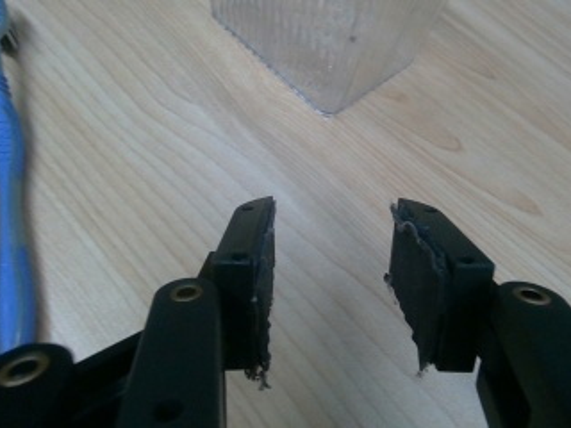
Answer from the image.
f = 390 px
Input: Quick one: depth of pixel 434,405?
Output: approx. 0.147m
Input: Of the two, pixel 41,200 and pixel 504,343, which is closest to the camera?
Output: pixel 504,343
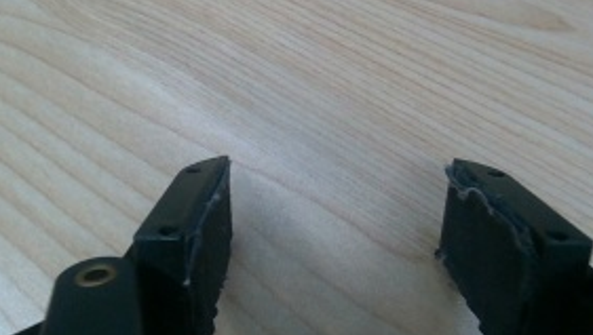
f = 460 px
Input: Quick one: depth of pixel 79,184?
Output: approx. 0.116m
